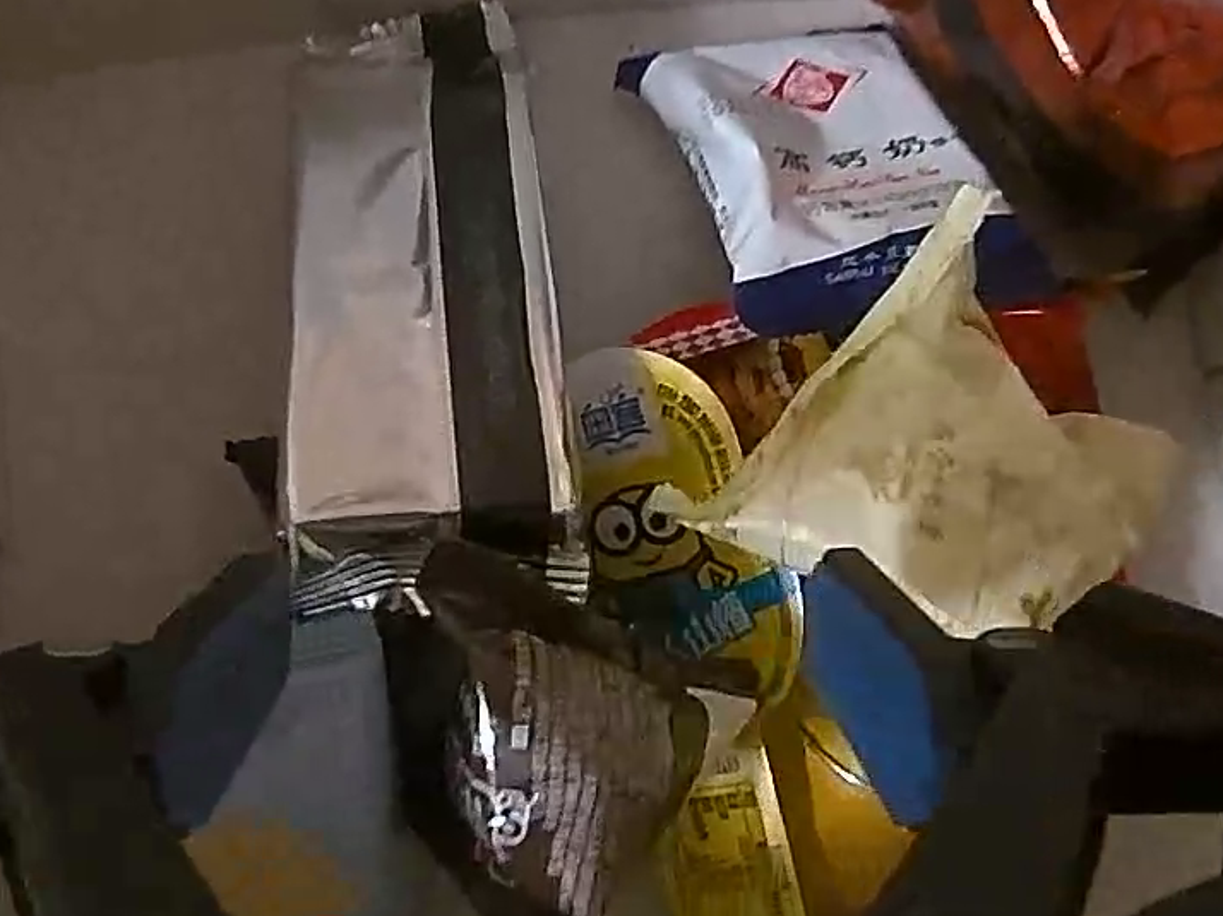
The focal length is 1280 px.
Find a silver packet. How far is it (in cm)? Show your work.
Pixel: (425, 350)
Edge pixels: (292, 326), (552, 296)
Size in pixels = sqrt((552 - 292)**2 + (326 - 296)**2) = 262 px
True size ~ 4.4 cm
Depth = focal length * true size / size in pixels = 1280 * 4.4 / 262 = 21.5 cm
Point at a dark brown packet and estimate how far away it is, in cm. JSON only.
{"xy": [540, 807], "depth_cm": 17.0}
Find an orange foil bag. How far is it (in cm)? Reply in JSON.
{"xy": [1129, 103], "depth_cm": 21.5}
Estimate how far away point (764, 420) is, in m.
0.226
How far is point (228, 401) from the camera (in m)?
0.245
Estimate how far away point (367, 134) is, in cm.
23.5
